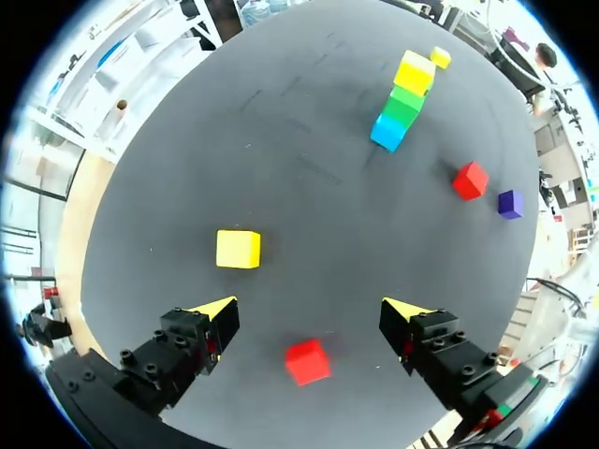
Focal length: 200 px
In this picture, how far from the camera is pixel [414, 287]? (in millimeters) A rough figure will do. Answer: about 167 mm
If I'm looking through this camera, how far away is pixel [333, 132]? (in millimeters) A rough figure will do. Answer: about 190 mm
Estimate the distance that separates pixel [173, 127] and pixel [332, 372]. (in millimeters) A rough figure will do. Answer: about 359 mm
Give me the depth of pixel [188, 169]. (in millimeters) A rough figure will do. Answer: about 191 mm
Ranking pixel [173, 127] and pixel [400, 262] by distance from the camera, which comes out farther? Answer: pixel [173, 127]
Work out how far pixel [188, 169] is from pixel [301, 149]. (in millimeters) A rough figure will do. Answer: about 133 mm
